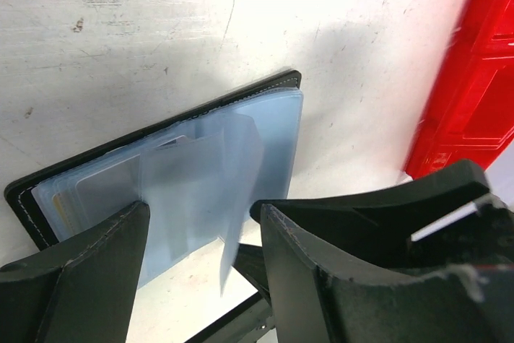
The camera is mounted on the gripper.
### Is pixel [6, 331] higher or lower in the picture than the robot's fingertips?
lower

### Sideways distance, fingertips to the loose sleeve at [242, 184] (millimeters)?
right: 23

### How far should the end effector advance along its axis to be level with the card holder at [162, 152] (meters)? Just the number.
0.018

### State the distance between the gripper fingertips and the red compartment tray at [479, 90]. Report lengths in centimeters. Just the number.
34.9

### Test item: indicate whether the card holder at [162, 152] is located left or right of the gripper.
left

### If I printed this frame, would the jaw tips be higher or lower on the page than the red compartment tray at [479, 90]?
lower

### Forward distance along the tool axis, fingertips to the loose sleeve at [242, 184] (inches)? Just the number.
1.4

